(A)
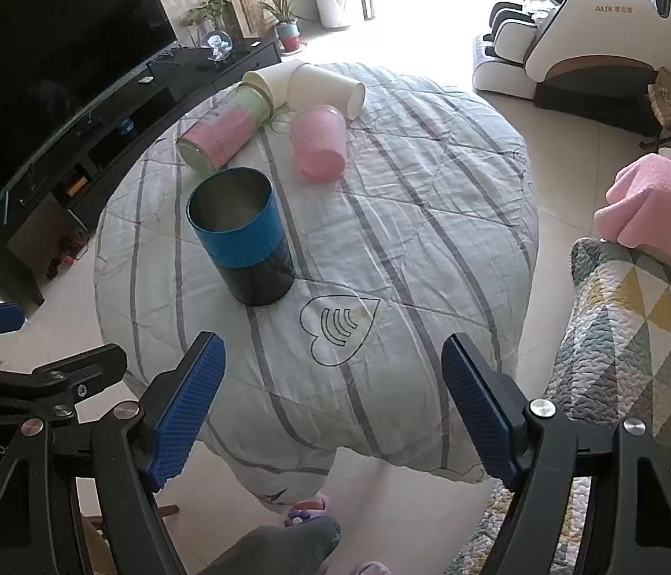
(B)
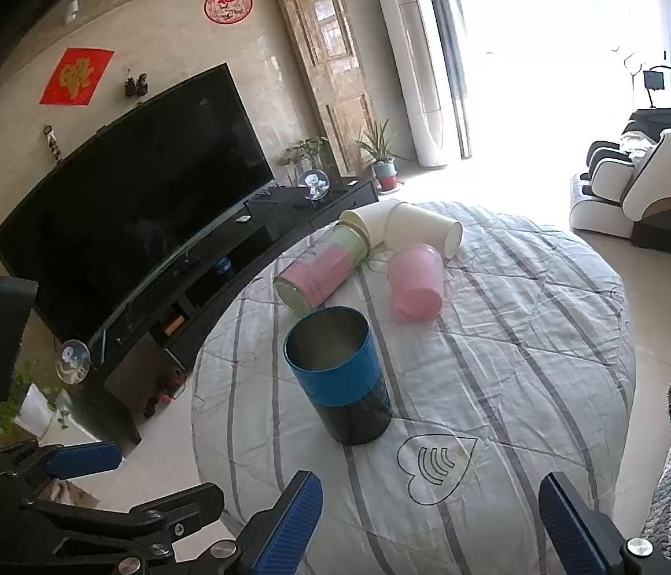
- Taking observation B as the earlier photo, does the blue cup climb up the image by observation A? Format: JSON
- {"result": "yes"}
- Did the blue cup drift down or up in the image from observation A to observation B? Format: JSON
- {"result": "down"}
